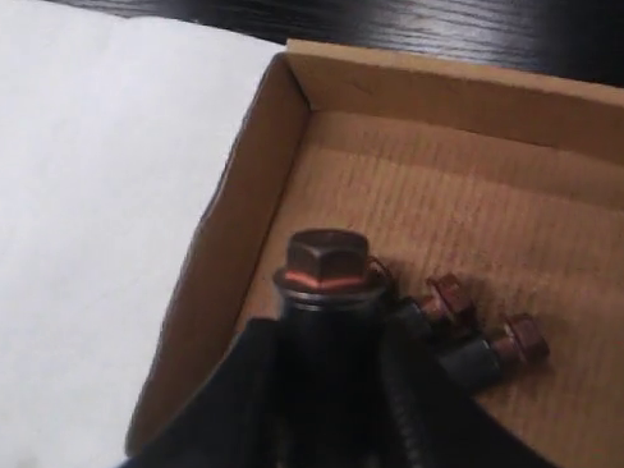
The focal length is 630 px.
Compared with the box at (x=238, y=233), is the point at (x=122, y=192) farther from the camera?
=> Yes.
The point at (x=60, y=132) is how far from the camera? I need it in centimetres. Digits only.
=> 29.4
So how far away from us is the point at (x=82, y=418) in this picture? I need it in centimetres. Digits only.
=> 25.9
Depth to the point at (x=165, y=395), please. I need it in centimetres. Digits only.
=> 22.1
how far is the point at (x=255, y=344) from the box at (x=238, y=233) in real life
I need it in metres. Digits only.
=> 0.134
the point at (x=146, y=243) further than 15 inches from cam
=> No.
